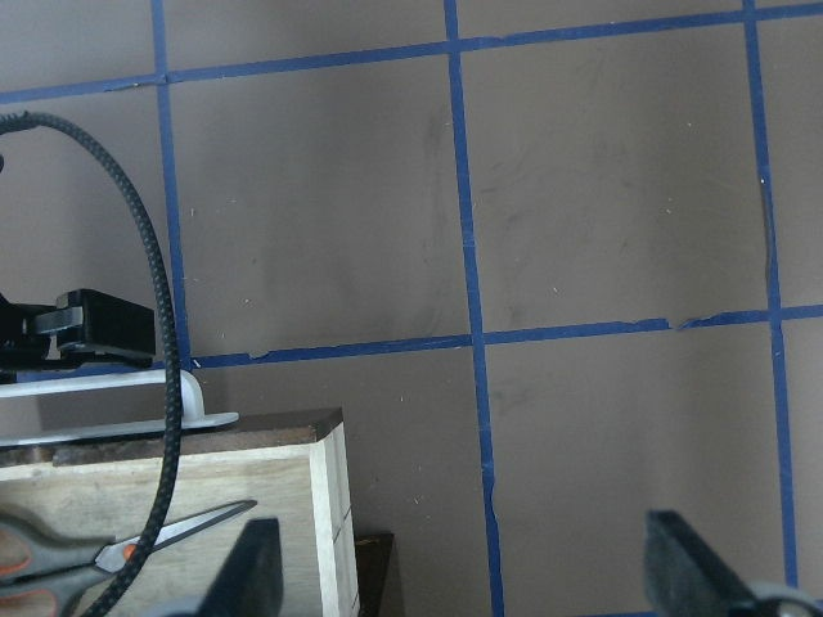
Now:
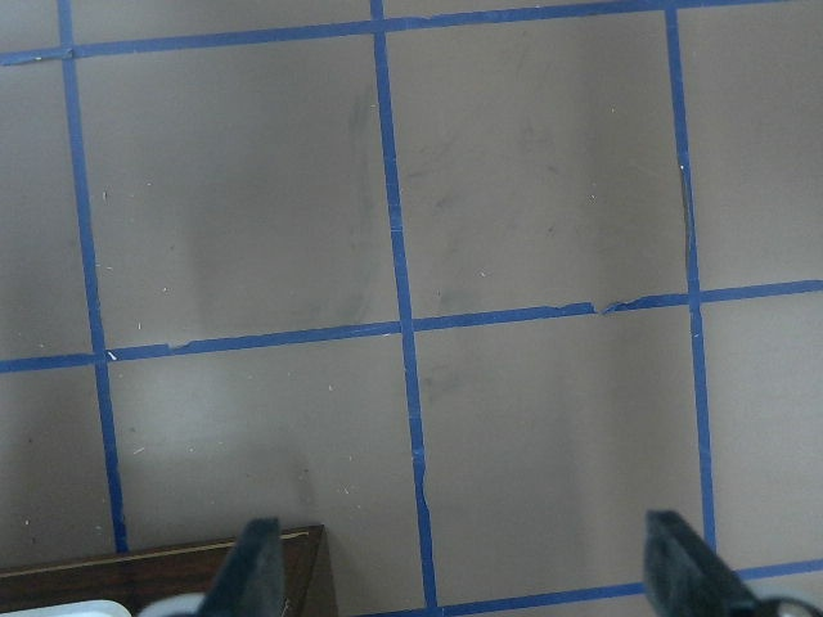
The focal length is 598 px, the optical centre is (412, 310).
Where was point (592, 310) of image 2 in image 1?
[667, 326]
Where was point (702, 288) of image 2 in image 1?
[784, 304]
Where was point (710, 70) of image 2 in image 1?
[792, 81]
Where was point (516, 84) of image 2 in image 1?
[589, 99]
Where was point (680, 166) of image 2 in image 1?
[761, 180]
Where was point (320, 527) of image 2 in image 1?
[390, 536]
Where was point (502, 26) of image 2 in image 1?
[576, 43]
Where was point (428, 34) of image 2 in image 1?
[502, 52]
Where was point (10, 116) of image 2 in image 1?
[109, 138]
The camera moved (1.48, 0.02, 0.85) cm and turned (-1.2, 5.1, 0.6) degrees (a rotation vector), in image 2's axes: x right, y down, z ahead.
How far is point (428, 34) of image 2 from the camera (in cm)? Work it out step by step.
Match in image 1: (502, 52)
Lens distortion: small
With the camera's turn undone = (502, 52) rotated by (1.2, -5.1, -0.6) degrees = (446, 39)
Parallax in x = 446 - 428 = 18 px
Pixels from centre = 446 - 412 = 34 px
Depth = (focal length · move right - pixels from centre · move ahead) / parallax = (598 · 1.48 - 34 · 0.85) / 18 = (885.04 - 28.9) / 18 = 856.14 / 18 = 47.6 cm
